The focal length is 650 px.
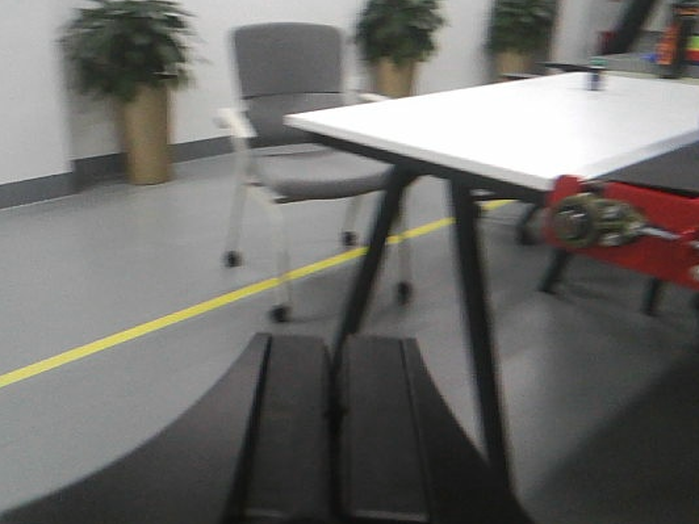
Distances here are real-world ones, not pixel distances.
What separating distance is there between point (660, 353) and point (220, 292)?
4.558 ft

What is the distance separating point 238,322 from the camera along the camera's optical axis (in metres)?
2.050

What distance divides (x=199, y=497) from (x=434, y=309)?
2112mm

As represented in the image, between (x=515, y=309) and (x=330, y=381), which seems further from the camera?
(x=515, y=309)

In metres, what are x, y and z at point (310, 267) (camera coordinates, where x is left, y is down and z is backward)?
(0.149, 0.020, -2.480)

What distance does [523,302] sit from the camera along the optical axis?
2215mm

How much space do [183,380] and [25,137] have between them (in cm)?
182.2

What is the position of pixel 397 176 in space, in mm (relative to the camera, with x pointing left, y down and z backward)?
(-87, -156, -1182)

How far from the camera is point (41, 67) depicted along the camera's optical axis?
9.454ft

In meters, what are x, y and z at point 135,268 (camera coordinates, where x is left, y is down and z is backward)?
(0.810, 0.025, -2.434)

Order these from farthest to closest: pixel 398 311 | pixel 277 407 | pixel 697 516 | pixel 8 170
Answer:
pixel 8 170 → pixel 398 311 → pixel 697 516 → pixel 277 407

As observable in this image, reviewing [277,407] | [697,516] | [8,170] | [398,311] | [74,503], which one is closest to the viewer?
[74,503]

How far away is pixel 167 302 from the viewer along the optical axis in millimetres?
2187

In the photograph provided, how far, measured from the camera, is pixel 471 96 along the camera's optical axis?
1480 millimetres

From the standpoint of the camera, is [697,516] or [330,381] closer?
[330,381]

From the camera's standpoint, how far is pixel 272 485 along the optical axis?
0.083 metres

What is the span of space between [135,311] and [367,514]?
2.172 m

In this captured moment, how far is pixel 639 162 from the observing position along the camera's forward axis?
3.060 feet

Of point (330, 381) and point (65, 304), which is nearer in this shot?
point (330, 381)

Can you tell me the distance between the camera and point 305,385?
0.104m

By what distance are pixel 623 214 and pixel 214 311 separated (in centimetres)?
156.9

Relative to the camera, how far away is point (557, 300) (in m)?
2.235
